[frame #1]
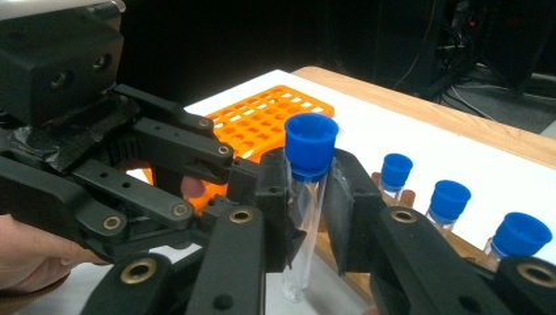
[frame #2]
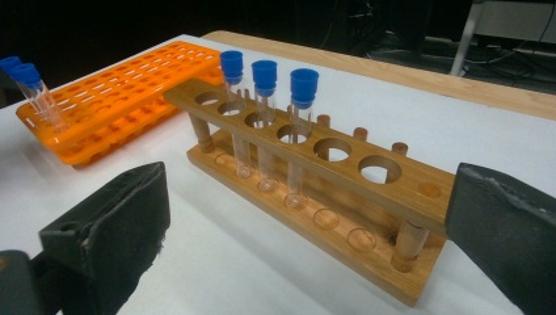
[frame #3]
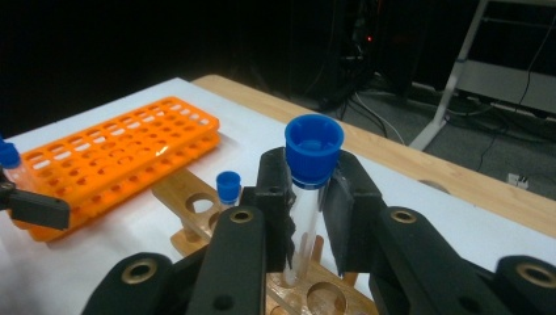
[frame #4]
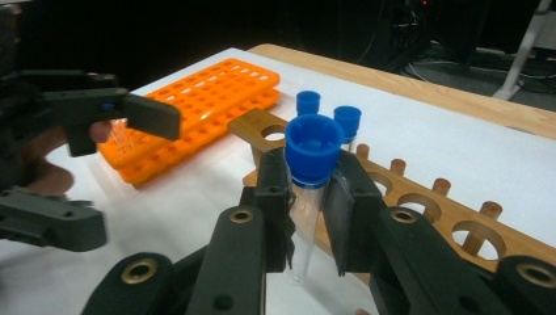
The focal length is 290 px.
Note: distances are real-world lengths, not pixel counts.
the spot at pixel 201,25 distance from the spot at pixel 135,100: 119.2 centimetres
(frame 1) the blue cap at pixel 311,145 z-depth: 7.2 centimetres
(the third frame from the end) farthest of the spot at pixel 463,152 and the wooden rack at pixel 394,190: the spot at pixel 463,152
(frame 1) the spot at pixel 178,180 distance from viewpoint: 17.0 centimetres
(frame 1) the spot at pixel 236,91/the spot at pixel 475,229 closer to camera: the spot at pixel 475,229
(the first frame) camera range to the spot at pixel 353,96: 53.3 centimetres
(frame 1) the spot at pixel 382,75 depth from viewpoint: 163.0 centimetres
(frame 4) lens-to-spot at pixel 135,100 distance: 19.6 centimetres
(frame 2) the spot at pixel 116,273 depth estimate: 6.1 centimetres
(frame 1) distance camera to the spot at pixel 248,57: 129.8 centimetres
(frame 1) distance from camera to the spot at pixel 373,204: 7.1 centimetres
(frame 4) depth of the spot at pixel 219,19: 130.8 centimetres
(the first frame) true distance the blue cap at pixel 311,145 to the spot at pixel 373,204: 2.1 centimetres
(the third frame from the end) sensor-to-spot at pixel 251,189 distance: 25.1 centimetres
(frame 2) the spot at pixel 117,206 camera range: 6.2 centimetres
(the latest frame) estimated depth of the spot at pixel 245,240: 6.1 centimetres
